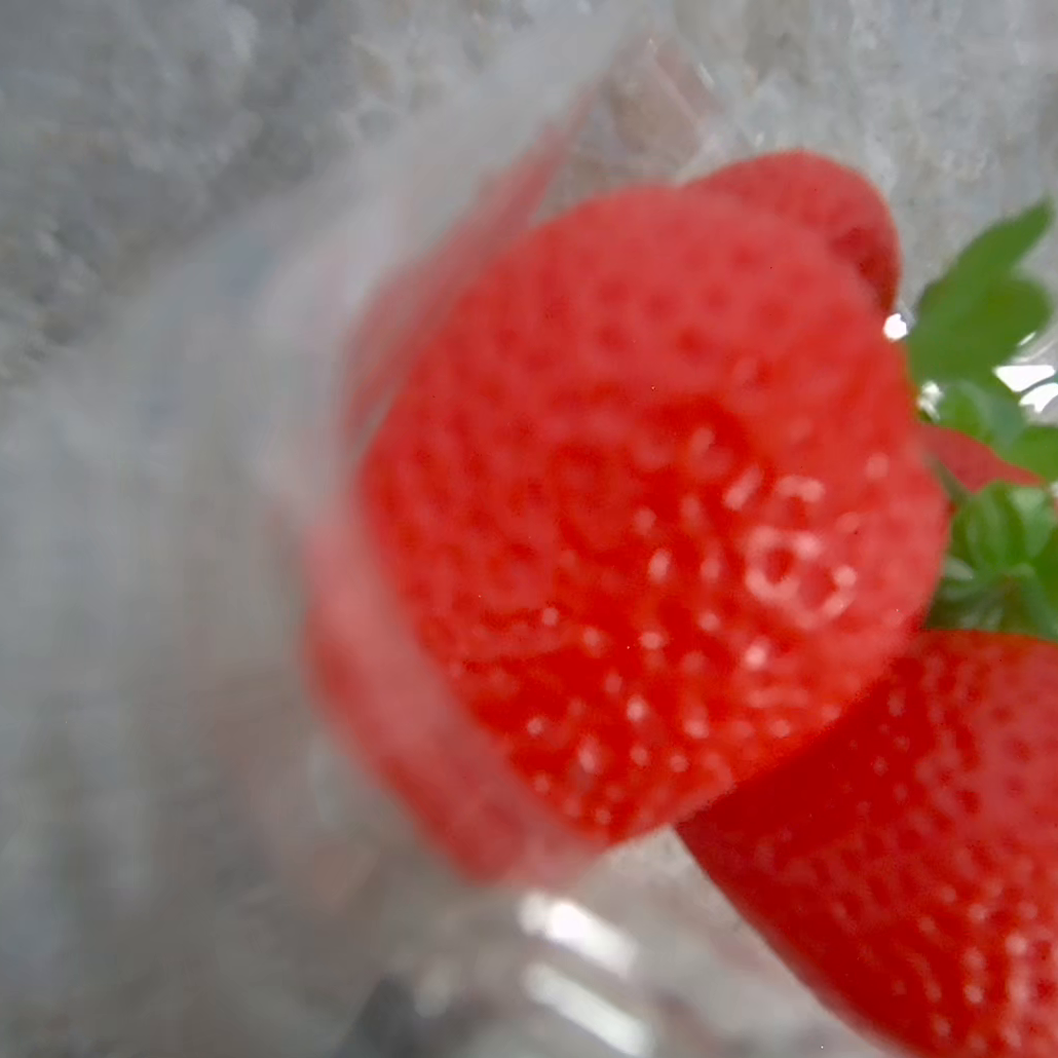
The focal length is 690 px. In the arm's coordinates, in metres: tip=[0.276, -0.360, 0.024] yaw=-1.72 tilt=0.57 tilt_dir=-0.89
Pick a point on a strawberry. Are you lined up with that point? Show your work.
Strawberry: at (650, 494)
Spot straight below the gripper: (504, 981)
Offset right in the image ≈ -0.003 m
Offset up in the image ≈ 0.062 m
Image right, in the arm's axes = (cos(yaw), sin(yaw)) = (cos(-1.72), sin(-1.72)) = (-0.149, -0.989)
Image up, in the arm's axes = (-sin(yaw), cos(yaw)) = (0.989, -0.149)
Move = offset right × image right + offset up × image up = -0.003 × (-0.149, -0.989) + 0.062 × (0.989, -0.149) = (0.062, -0.006) m
Target = tip + move = (0.276, -0.360) + (0.062, -0.006) = (0.338, -0.366) m
Distance to move = √(0.062² + (-0.006)²) = 0.062 m
Lined up (within 0.02 m)? 0.062 ≥ 0.02, so no
